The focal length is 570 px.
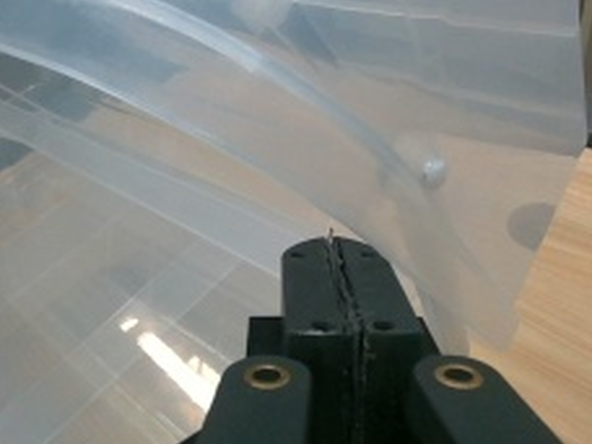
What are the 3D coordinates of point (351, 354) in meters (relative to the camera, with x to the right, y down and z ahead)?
(0.008, 0.019, 0.082)

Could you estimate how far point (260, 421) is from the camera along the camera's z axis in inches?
2.45

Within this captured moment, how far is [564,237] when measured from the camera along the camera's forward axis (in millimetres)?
383

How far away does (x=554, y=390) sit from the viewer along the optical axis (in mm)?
304

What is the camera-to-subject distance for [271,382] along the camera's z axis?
71 mm

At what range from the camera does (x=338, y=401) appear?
0.082 meters

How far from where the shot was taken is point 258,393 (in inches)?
2.65

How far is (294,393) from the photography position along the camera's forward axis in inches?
2.65

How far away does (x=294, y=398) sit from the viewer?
2.62 inches

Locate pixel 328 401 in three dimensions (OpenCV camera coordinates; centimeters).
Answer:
(0.5, 2.6, 8.2)

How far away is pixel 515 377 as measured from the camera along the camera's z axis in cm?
31.2

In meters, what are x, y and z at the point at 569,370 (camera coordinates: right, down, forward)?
(0.151, 0.082, 0.312)
